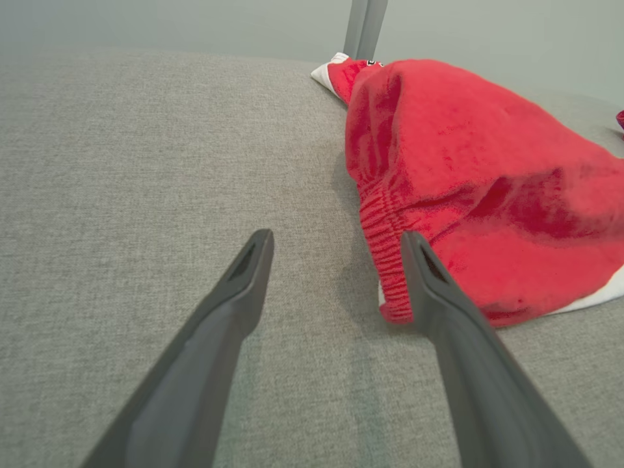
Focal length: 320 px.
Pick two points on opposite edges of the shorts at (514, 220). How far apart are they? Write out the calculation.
Physical size ≈ 12.2 cm
Edge pixels: (511, 325), (518, 95)
Size in pixels = sqrt((518 - 511)^2 + (325 - 95)^2) = 230 px
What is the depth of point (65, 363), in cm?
11.5
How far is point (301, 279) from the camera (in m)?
0.156
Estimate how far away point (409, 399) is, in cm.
13.1
